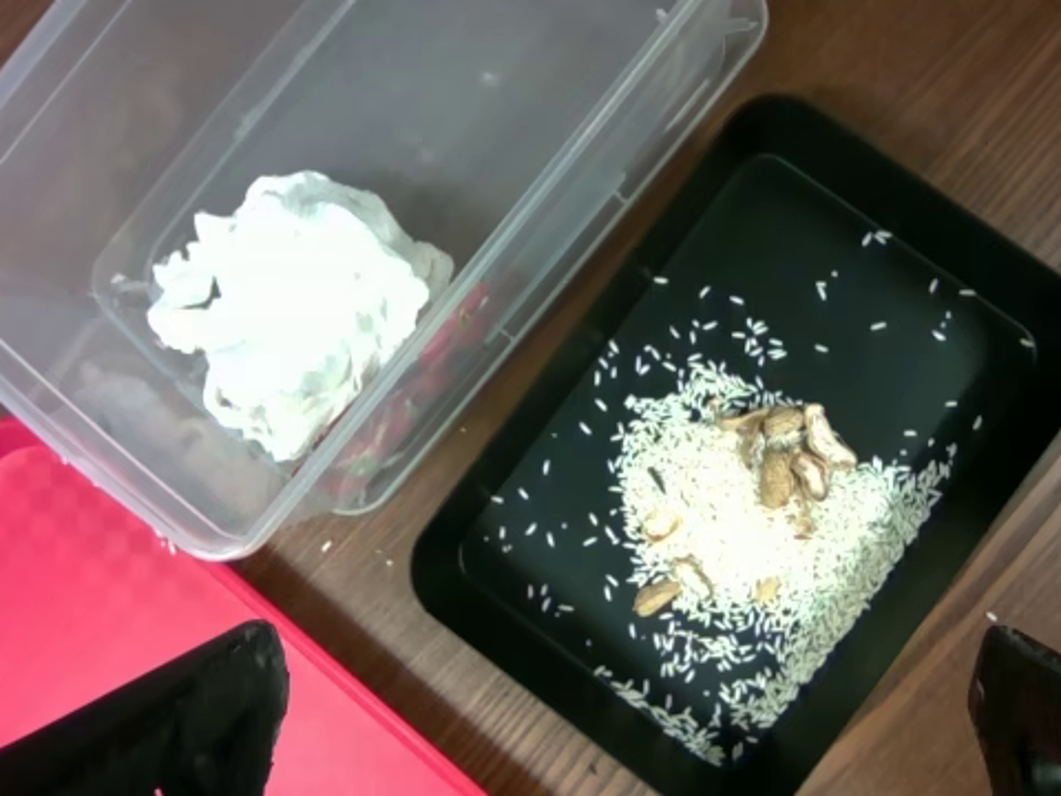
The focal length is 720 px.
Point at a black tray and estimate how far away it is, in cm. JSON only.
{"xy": [794, 189], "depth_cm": 33.7}
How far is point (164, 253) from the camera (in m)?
0.35
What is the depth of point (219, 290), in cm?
32.5
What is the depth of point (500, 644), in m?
0.32
